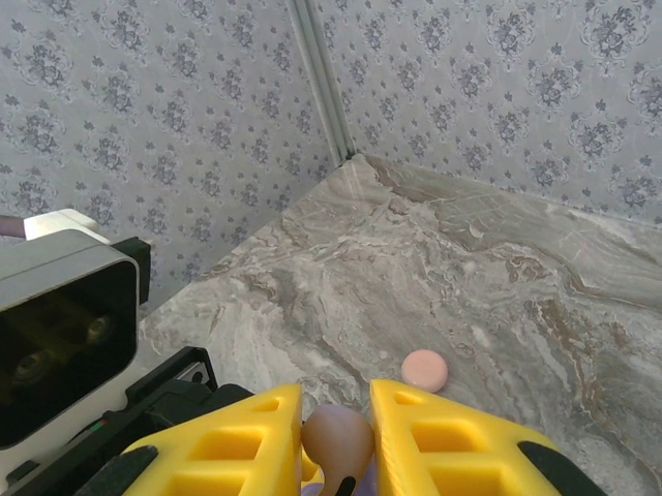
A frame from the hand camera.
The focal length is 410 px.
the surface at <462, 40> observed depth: 56.1 centimeters.
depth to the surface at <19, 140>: 51.8 centimeters.
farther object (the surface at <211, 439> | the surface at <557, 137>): The surface at <557, 137>.
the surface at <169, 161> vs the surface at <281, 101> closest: The surface at <169, 161>.
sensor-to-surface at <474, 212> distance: 62.4 centimeters.
